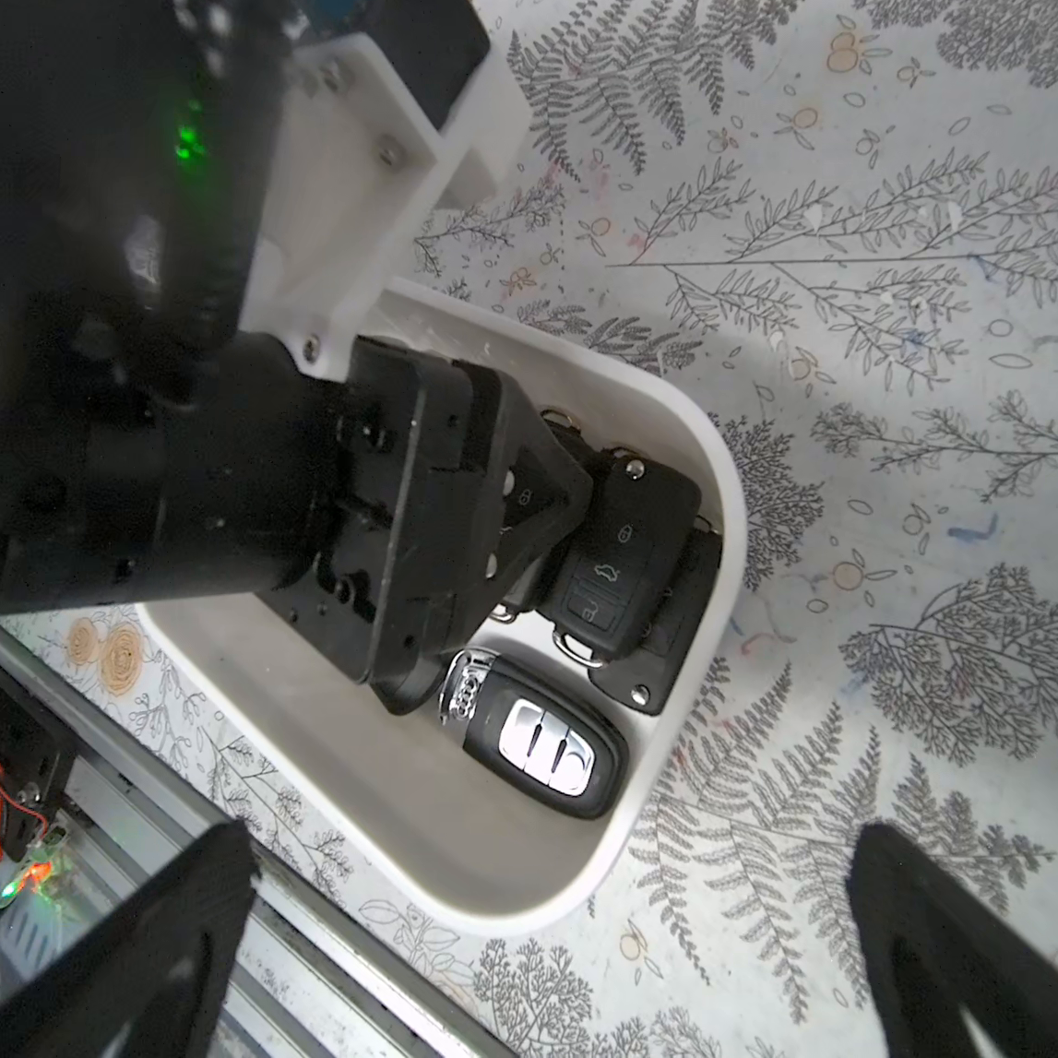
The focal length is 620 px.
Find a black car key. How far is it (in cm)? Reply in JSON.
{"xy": [616, 556], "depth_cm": 20.9}
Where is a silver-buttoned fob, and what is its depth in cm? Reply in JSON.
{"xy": [550, 756], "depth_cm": 22.7}
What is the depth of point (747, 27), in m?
0.26
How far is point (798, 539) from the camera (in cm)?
22.1
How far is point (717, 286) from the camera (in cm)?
24.9
